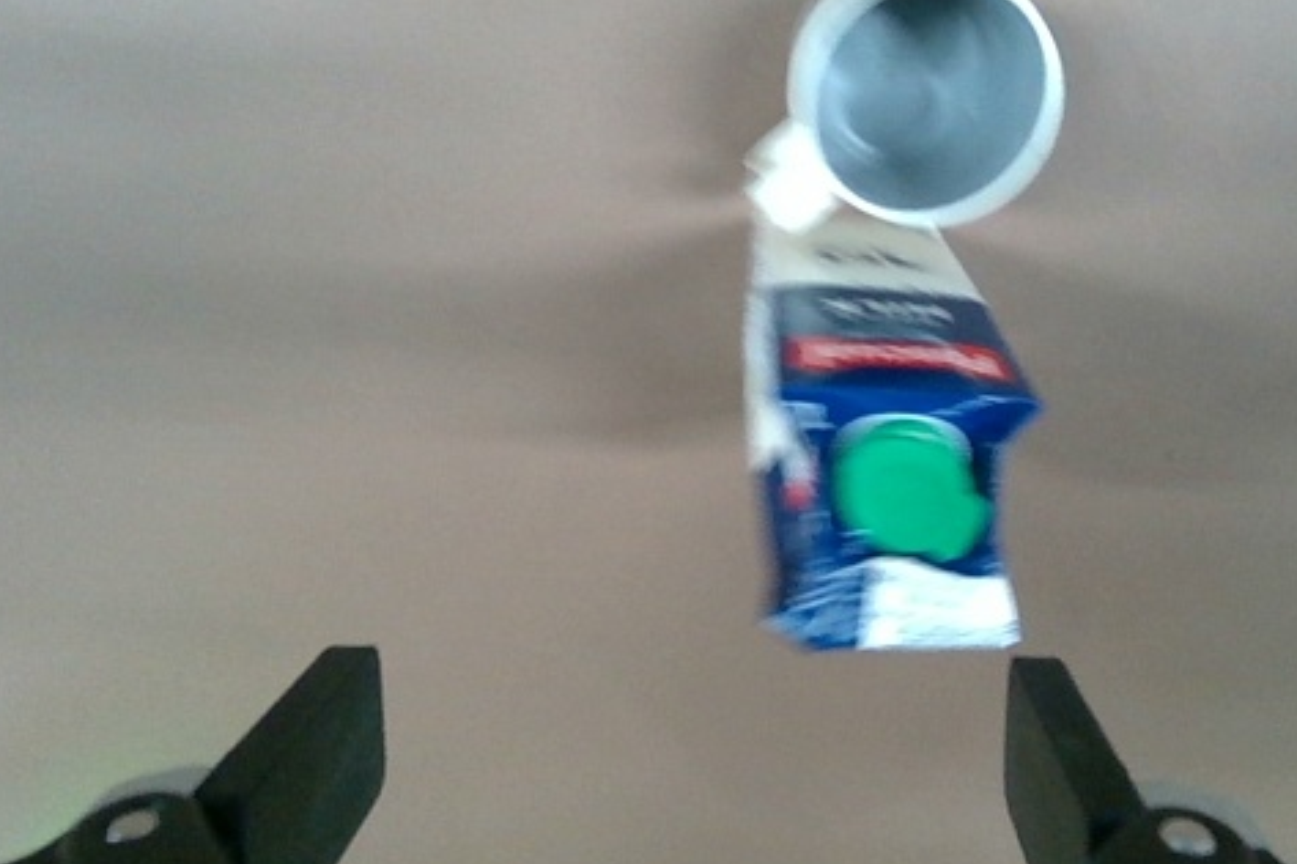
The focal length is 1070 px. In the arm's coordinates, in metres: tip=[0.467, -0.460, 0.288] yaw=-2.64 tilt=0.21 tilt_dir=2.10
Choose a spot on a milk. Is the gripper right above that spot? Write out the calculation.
Milk: pixel (887, 495)
Spot straight below the gripper: (732, 257)
Gap right in the picture ~ 0.041 m
Gap up in the picture ~ -0.012 m
Picture right, in the arm's axes = (cos(yaw), sin(yaw)) = (cos(-2.64), sin(-2.64)) = (-0.877, -0.481)
Picture up, in the arm's axes = (-sin(yaw), cos(yaw)) = (0.481, -0.877)
Move = gap right * picture right + gap up * picture up = 0.041 * (-0.877, -0.481) + (-0.012) * (0.481, -0.877) = (-0.042, -0.009) m
Target = tip + move = (0.467, -0.460) + (-0.042, -0.009) = (0.425, -0.469) m
Length of the move = sqrt((-0.042)**2 + (-0.009)**2) = 0.043 m
Lined up (within 0.02 m)? 0.043 >= 0.02, so no
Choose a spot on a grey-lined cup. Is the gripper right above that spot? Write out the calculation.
Grey-lined cup: pixel (928, 91)
Spot straight below the gripper: (732, 257)
Gap right in the picture ~ 0.080 m
Gap up in the picture ~ 0.068 m
Picture right, in the arm's axes = (cos(yaw), sin(yaw)) = (cos(-2.64), sin(-2.64)) = (-0.877, -0.481)
Picture up, in the arm's axes = (-sin(yaw), cos(yaw)) = (0.481, -0.877)
Move = gap right * picture right + gap up * picture up = 0.080 * (-0.877, -0.481) + 0.068 * (0.481, -0.877) = (-0.037, -0.098) m
Target = tip + move = (0.467, -0.460) + (-0.037, -0.098) = (0.430, -0.558) m
Length of the move = sqrt((-0.037)**2 + (-0.098)**2) = 0.105 m
Lined up (within 0.02 m)? 0.105 >= 0.02, so no
